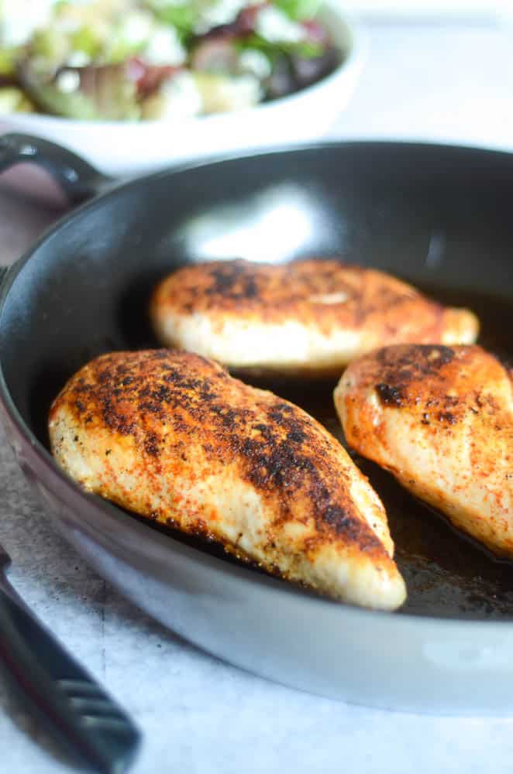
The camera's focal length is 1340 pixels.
Input: Next: overall length of the crumbled white cheese seen at (278, 26).
Options: 1.6 cm | 2.3 cm | 4.8 cm | 3.4 cm
Output: 3.4 cm
Input: Determine the physical width of the crumbled white cheese seen at (278, 26).
Options: 2.0 cm | 6.7 cm | 3.7 cm
Output: 2.0 cm
Input: What distance is the crumbled white cheese seen at (278, 26) from the camera at?
Options: 28.8 cm | 85.4 cm | 49.6 cm | 16.8 cm
Output: 85.4 cm
Input: How long is the cooked chicken breast seen at (225, 470), as best you can tell?
Options: 25.0 cm | 15.4 cm
Output: 15.4 cm
